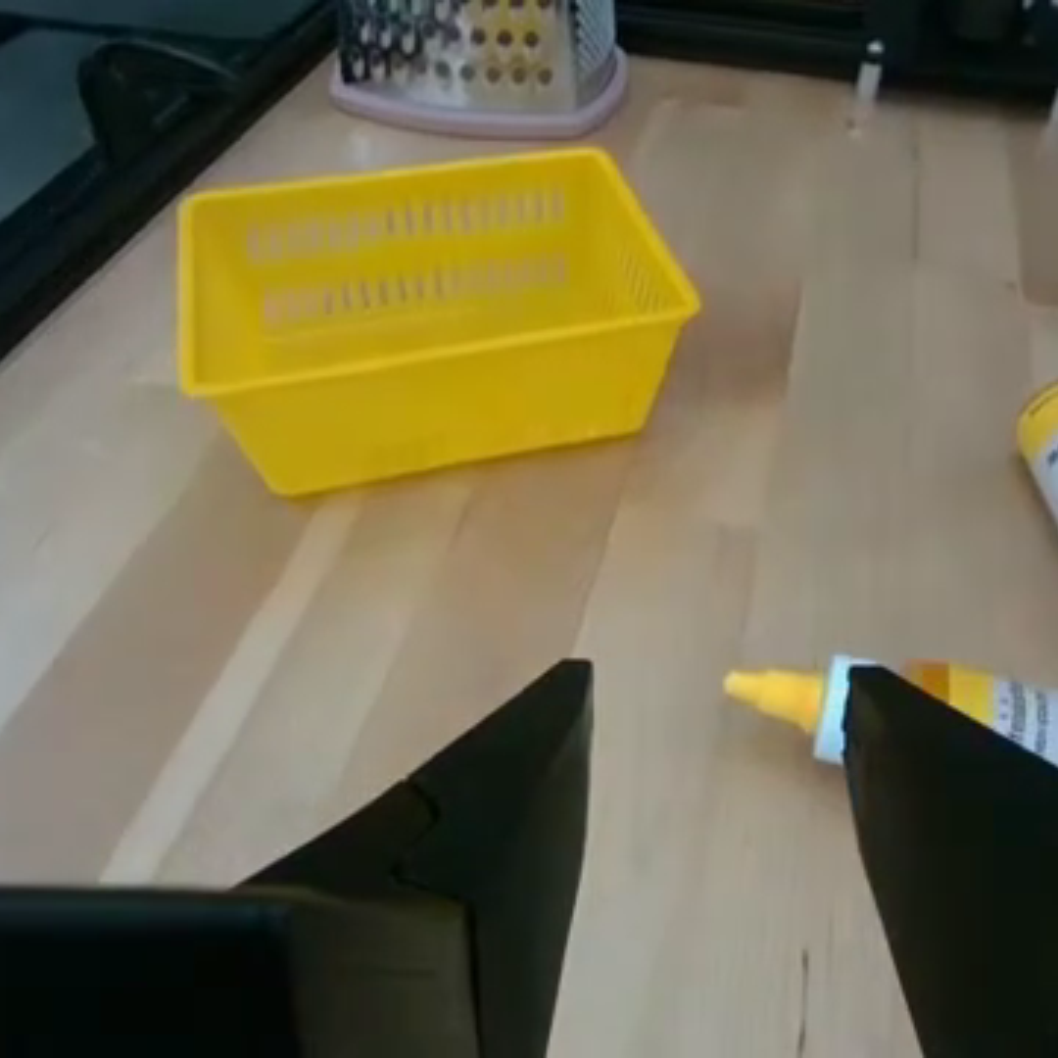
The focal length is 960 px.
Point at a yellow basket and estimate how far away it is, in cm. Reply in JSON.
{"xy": [436, 310], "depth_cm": 37.1}
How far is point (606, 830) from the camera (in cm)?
23.7
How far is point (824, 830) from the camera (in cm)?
23.9
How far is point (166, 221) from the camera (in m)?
0.420
